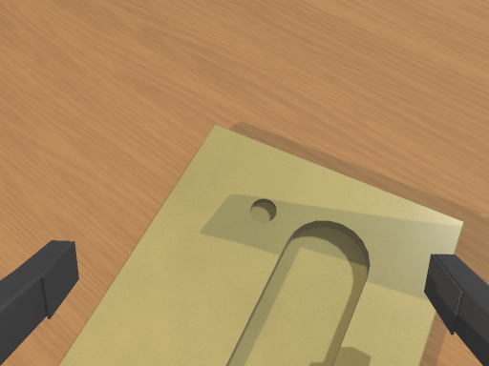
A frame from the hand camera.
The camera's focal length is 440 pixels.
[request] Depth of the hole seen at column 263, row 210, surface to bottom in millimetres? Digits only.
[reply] 4
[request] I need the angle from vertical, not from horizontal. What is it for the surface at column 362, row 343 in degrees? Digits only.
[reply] 90
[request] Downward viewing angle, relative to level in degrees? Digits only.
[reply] 62
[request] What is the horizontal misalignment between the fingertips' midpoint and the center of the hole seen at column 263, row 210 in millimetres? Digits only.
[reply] 35
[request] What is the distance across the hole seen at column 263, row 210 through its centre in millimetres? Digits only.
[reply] 11
